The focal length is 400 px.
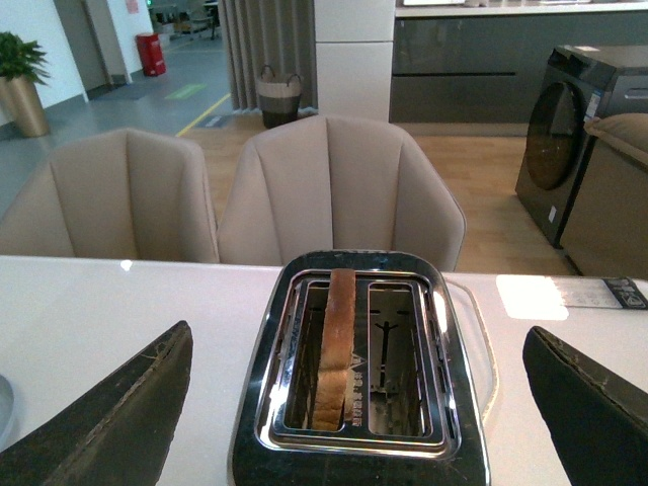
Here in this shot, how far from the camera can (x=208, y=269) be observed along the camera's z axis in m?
0.71

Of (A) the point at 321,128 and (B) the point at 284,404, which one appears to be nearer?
(B) the point at 284,404

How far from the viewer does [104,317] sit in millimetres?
614

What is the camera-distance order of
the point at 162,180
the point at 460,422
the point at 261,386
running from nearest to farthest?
the point at 460,422, the point at 261,386, the point at 162,180

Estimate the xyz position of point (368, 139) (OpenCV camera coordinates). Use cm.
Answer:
(9.3, -22.8, 84.9)

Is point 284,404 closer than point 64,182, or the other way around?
point 284,404

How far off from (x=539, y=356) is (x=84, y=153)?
0.94m

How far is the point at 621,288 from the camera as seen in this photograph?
632 millimetres

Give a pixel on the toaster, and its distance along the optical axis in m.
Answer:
(354,446), 0.228 m

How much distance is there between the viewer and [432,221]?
83.5 cm

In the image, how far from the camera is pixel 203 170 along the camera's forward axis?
0.79 meters

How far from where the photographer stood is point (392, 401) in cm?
43.7

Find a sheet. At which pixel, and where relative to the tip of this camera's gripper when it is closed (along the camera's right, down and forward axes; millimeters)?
(567,296), offset (370, 53, 520)

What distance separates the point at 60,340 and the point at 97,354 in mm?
73

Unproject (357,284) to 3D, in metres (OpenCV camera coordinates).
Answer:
(0.030, 0.032, 0.358)

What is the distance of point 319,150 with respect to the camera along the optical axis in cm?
85.4

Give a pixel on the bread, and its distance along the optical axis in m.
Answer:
(336, 345), 0.255 m

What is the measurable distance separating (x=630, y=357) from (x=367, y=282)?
0.42 m

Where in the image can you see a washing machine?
(572, 133)

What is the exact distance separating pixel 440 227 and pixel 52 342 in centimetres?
70.2

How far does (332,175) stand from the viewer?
34.18 inches
